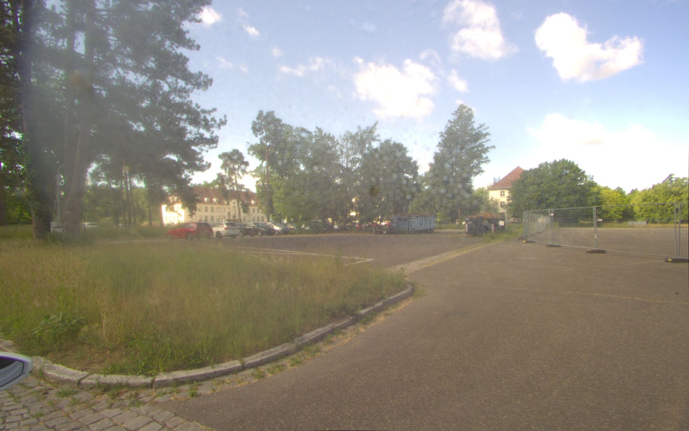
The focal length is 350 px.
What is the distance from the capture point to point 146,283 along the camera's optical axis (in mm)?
6927

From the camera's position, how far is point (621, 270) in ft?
34.6

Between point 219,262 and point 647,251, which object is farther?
point 647,251

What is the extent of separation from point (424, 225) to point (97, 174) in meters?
75.0

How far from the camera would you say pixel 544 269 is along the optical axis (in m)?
10.7

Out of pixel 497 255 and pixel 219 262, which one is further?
pixel 497 255

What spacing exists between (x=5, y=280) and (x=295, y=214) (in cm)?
3115

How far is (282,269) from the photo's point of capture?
731 centimetres

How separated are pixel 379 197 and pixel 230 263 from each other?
25395 millimetres

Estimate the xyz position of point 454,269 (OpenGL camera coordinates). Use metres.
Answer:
(3.44, -1.43, -11.03)

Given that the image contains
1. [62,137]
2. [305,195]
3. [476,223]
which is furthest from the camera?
[305,195]

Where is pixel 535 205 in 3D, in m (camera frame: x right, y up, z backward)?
(36.85, 3.04, -67.92)

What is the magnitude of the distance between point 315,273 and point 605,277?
7.76 metres

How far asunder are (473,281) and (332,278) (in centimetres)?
381

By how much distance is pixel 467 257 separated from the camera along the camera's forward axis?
46.7 feet

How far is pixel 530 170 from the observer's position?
7186 centimetres

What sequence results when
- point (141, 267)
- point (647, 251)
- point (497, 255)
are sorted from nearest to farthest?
point (141, 267), point (497, 255), point (647, 251)

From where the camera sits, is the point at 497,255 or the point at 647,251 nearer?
the point at 497,255

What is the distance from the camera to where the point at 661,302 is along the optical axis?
21.5ft

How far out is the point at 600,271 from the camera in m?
10.4

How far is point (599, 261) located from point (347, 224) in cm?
2584

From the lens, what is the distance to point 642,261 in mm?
12669

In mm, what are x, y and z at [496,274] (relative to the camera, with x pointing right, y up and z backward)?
(4253, -1425, -9913)
